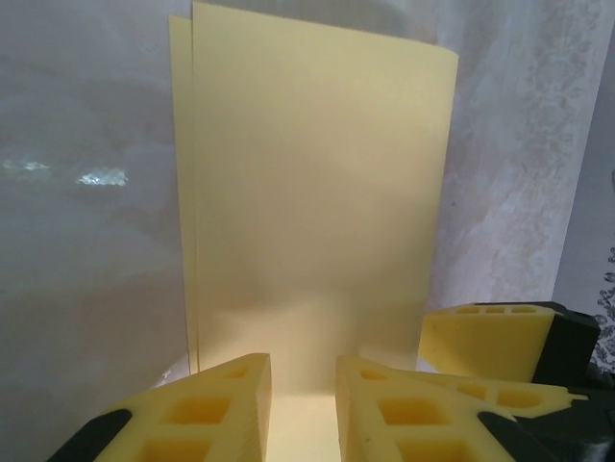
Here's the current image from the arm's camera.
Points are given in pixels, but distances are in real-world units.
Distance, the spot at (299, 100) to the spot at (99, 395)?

3.4 in

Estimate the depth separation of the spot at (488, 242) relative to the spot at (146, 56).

6.8 in

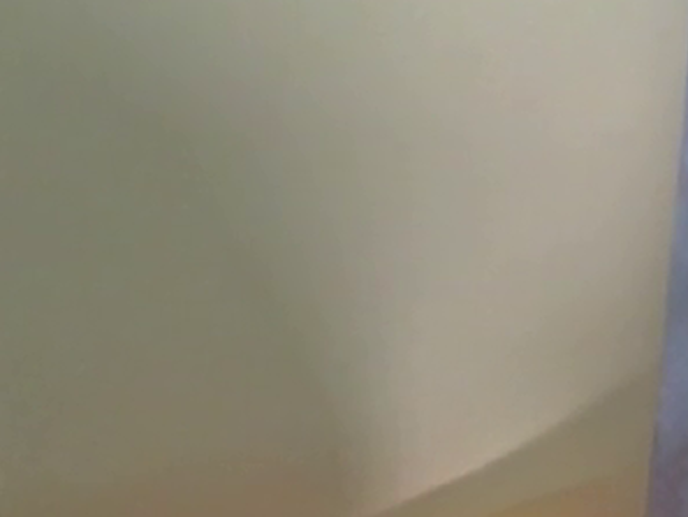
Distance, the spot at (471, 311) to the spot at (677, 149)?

1.7 in

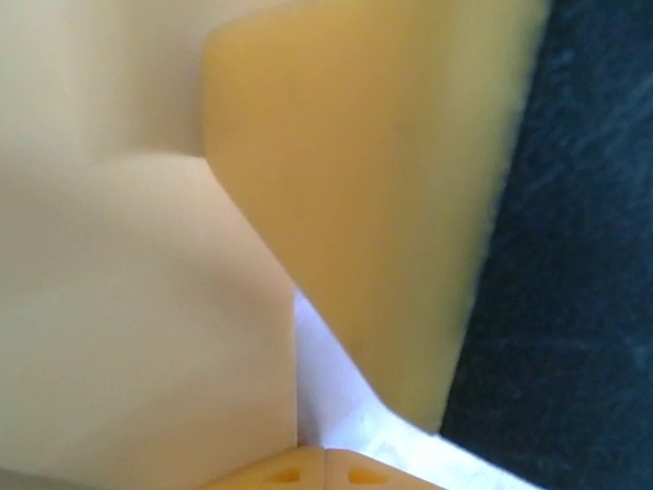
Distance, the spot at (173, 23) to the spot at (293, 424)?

2.3 in

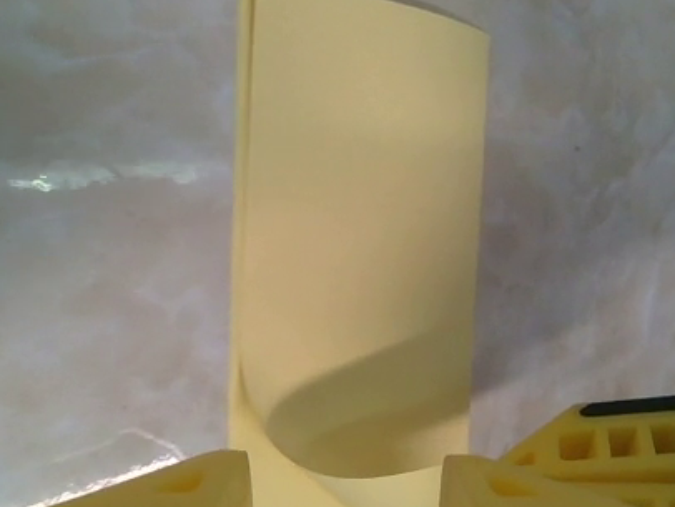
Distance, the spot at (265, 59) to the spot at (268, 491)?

4.4 in

